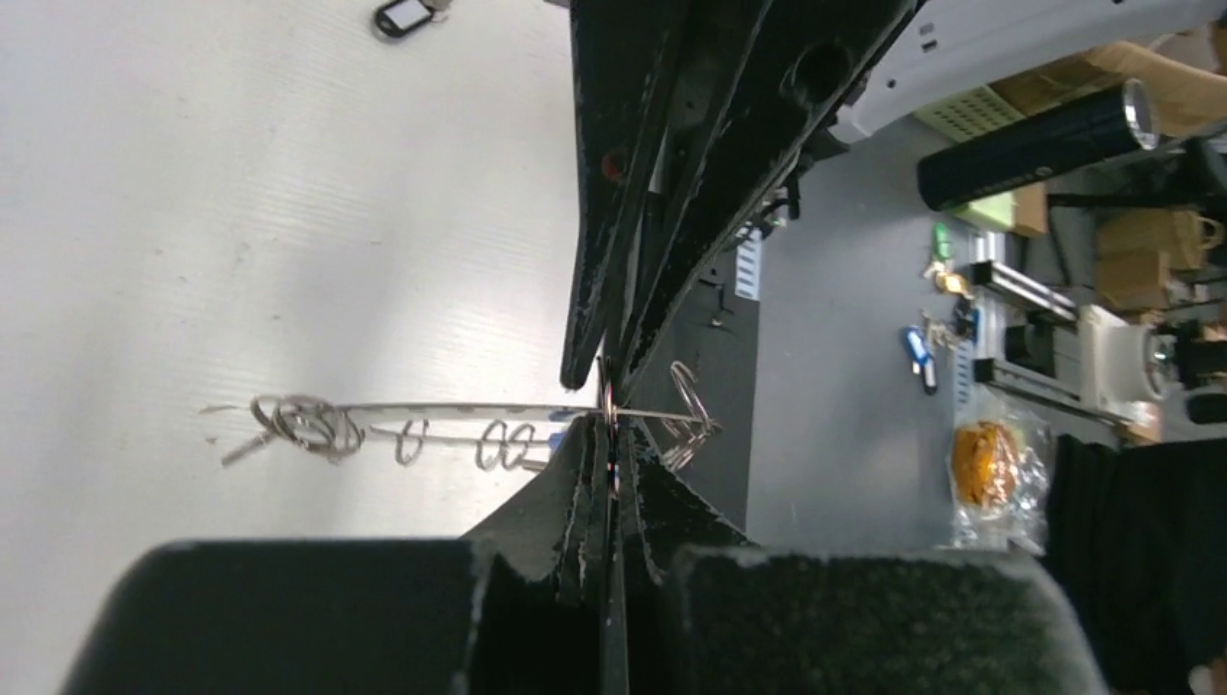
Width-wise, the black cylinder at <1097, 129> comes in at 6.5 cm.
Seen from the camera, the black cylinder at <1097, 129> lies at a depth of 60.2 cm.
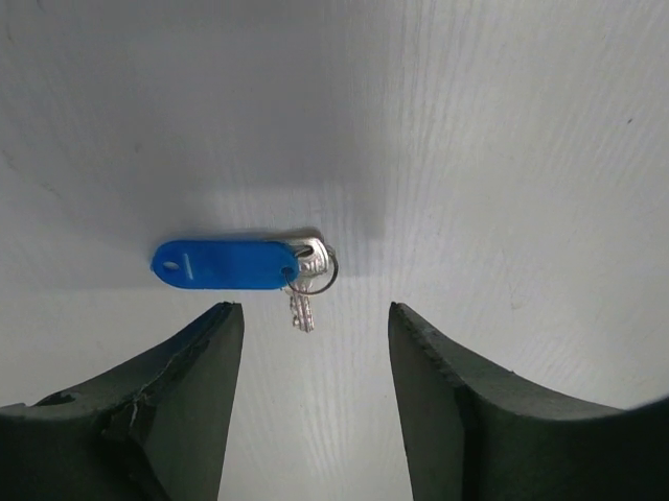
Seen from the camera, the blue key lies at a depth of 15.6 cm.
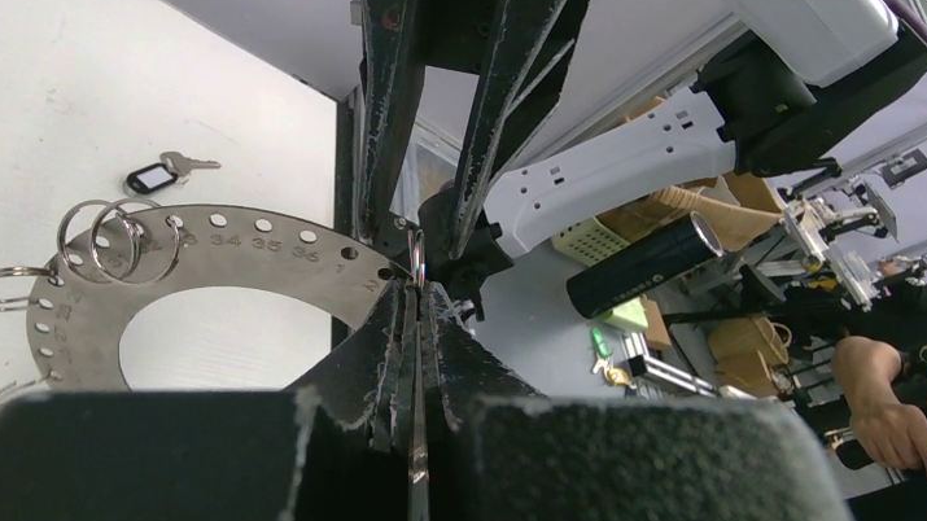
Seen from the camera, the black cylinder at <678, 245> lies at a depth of 74.3 cm.
